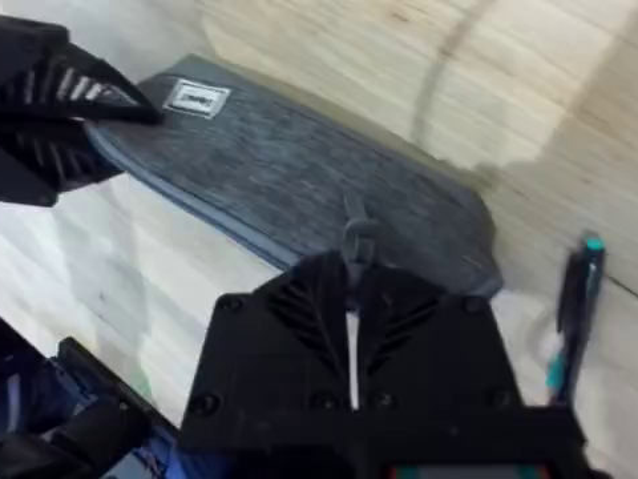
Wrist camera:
| point (x=451, y=225) depth value (mm) | 226 |
| the bag at (x=297, y=180) distance from lens (mm) | 230 |
| point (x=433, y=258) / the bag at (x=297, y=180) distance (mm) | 73 |
| point (x=468, y=145) or point (x=433, y=258) farther away | point (x=468, y=145) |
| point (x=580, y=84) depth (mm) | 211 |
